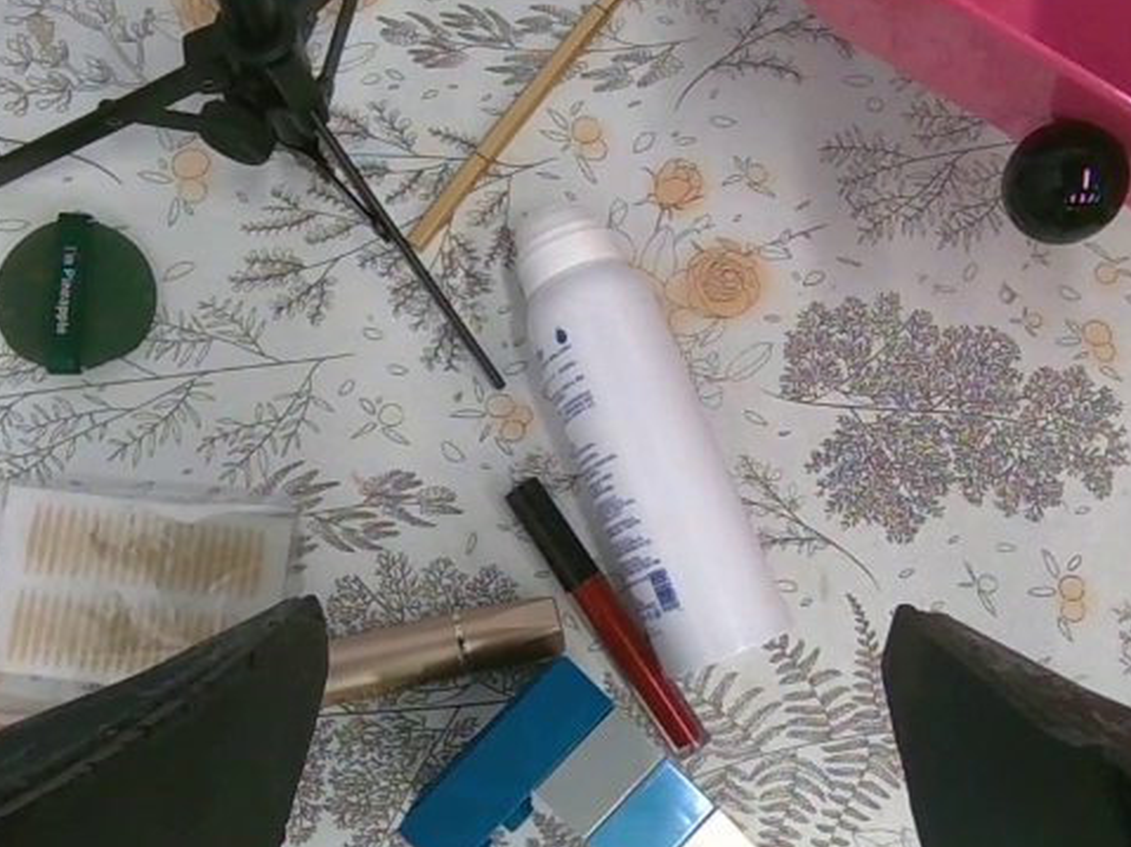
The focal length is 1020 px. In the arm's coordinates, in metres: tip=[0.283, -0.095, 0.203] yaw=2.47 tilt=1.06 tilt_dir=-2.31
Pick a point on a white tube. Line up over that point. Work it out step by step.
White tube: pixel (619, 395)
Spot straight below the gripper: (553, 661)
Offset right in the image ≈ 0.021 m
Offset up in the image ≈ 0.082 m
Image right, in the arm's axes = (cos(yaw), sin(yaw)) = (cos(2.47), sin(2.47)) = (-0.783, 0.622)
Image up, in the arm's axes = (-sin(yaw), cos(yaw)) = (-0.622, -0.783)
Move = offset right × image right + offset up × image up = 0.021 × (-0.783, 0.622) + 0.082 × (-0.622, -0.783) = (-0.067, -0.051) m
New position = tip + move = (0.283, -0.095) + (-0.067, -0.051) = (0.216, -0.146) m
Distance to move = √((-0.067)² + (-0.051)²) = 0.084 m
Lined up before moving (within 0.02 m)? 0.084 ≥ 0.02, so no
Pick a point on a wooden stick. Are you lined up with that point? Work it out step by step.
Wooden stick: pixel (598, 10)
Spot straight below the gripper: (553, 661)
Offset right in the image ≈ 0.017 m
Offset up in the image ≈ 0.238 m
Image right, in the arm's axes = (cos(yaw), sin(yaw)) = (cos(2.47), sin(2.47)) = (-0.783, 0.622)
Image up, in the arm's axes = (-sin(yaw), cos(yaw)) = (-0.622, -0.783)
Move = offset right × image right + offset up × image up = 0.017 × (-0.783, 0.622) + 0.238 × (-0.622, -0.783) = (-0.161, -0.176) m
New position = tip + move = (0.283, -0.095) + (-0.161, -0.176) = (0.122, -0.271) m
Distance to move = √((-0.161)² + (-0.176)²) = 0.239 m
Lined up (within 0.02 m)? 0.239 ≥ 0.02, so no
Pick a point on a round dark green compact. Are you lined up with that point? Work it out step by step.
Round dark green compact: pixel (76, 284)
Spot straight below the gripper: (553, 661)
Offset right in the image ≈ -0.155 m
Offset up in the image ≈ 0.122 m
Image right, in the arm's axes = (cos(yaw), sin(yaw)) = (cos(2.47), sin(2.47)) = (-0.783, 0.622)
Image up, in the arm's axes = (-sin(yaw), cos(yaw)) = (-0.622, -0.783)
Move = offset right × image right + offset up × image up = -0.155 × (-0.783, 0.622) + 0.122 × (-0.622, -0.783) = (0.045, -0.192) m
New position = tip + move = (0.283, -0.095) + (0.045, -0.192) = (0.328, -0.287) m
Distance to move = √(0.045² + (-0.192)²) = 0.197 m
Lined up (within 0.02 m)? 0.197 ≥ 0.02, so no
